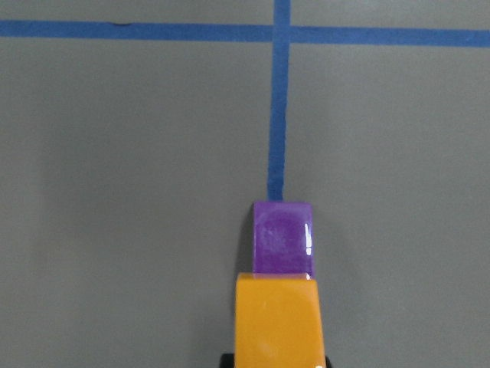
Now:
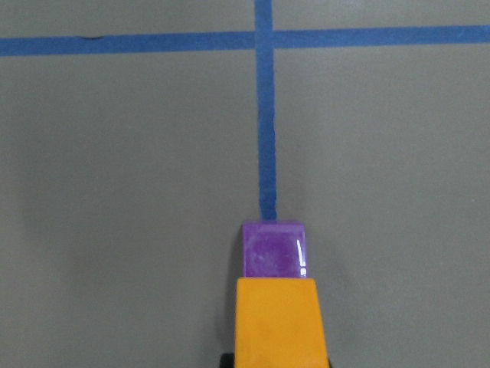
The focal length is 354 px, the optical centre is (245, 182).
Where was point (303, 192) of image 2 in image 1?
[309, 180]
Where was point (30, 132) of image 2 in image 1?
[59, 109]
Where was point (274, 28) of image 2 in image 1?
[291, 24]
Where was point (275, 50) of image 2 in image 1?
[291, 44]
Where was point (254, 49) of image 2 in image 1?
[271, 42]
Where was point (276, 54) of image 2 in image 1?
[292, 48]
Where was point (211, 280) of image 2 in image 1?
[218, 256]
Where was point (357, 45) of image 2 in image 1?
[369, 43]
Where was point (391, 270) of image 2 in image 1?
[388, 258]
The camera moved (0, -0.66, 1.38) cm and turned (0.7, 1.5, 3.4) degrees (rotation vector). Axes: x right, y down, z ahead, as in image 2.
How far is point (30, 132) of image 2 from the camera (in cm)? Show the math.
Same point in image 1: (59, 109)
Lens distortion: small
Without the rotation = (59, 109) rotated by (-0.7, -1.5, -3.4) degrees = (44, 124)
Shift in x = 44 - 30 = 14 px
Pixels from centre = 44 - 245 = -201 px
Depth = (focal length * move right - pixels from centre * move ahead) / shift = (354 * 0 - (-201) * 1.38) / 14 = (0 - (-277.38)) / 14 = 277.38 / 14 = 19.8 cm
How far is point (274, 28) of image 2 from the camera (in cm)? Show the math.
Same point in image 1: (291, 24)
Lens distortion: small
Without the rotation = (291, 24) rotated by (-0.7, -1.5, -3.4) degrees = (272, 27)
Shift in x = 272 - 274 = -2 px, too small to triangulate
Depth by eye ≈ 19.8 cm
